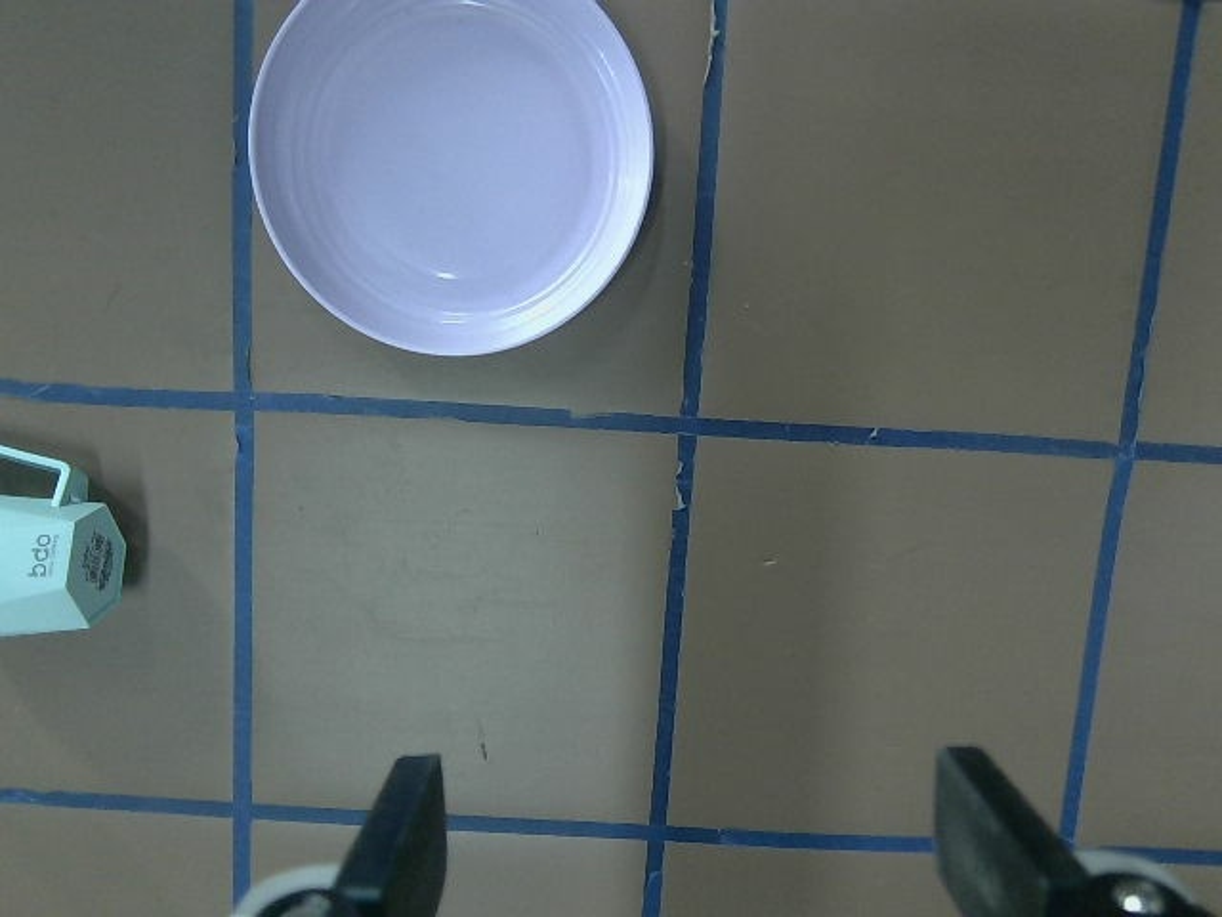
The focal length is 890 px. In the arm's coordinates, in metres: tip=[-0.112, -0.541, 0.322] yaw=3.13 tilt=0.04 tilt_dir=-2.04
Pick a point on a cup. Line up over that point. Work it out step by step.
Cup: at (42, 564)
Where the gripper would land: (632, 519)
Offset right in the image ≈ -0.290 m
Offset up in the image ≈ -0.006 m
Image right, in the arm's axes = (cos(yaw), sin(yaw)) = (cos(3.13), sin(3.13)) = (-1.000, 0.012)
Image up, in the arm's axes = (-sin(yaw), cos(yaw)) = (-0.012, -1.000)
Move = offset right × image right + offset up × image up = -0.290 × (-1.000, 0.012) + (-0.006) × (-0.012, -1.000) = (0.290, 0.003) m
New position = tip + move = (-0.112, -0.541) + (0.290, 0.003) = (0.178, -0.538) m
Length of the move = √(0.290² + 0.003²) = 0.290 m
Lined up before the move (within 0.02 m)? 0.290 ≥ 0.02, so no
